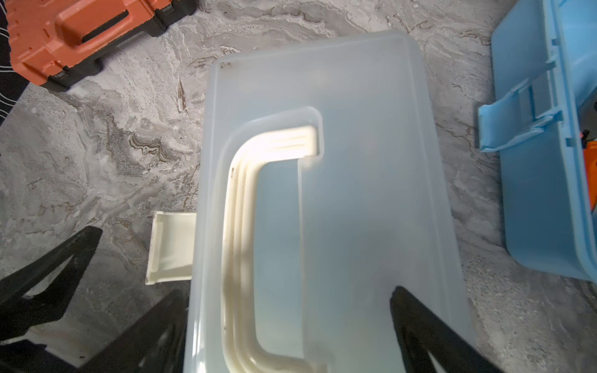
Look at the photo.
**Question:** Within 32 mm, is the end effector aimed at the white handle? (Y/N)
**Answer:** N

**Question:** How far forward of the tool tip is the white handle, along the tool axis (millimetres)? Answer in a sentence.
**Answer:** The approach depth from the fingertips to the white handle is about 47 mm.

